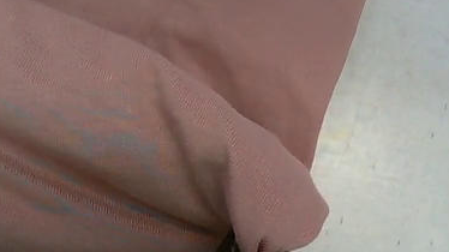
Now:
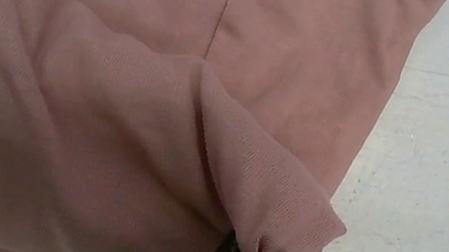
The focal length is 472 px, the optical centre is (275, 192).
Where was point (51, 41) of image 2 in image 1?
out of view
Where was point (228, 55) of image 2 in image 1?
out of view
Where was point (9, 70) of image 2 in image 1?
out of view
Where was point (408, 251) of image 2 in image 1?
out of view
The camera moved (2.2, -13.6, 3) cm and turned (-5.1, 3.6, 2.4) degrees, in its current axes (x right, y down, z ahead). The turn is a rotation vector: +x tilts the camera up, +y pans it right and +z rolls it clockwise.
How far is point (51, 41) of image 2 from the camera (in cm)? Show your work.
In image 1: out of view, so can't triangulate
Estimated depth ≈ 14.6 cm
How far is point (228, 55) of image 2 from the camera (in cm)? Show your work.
In image 1: out of view, so can't triangulate
Estimated depth ≈ 19.5 cm
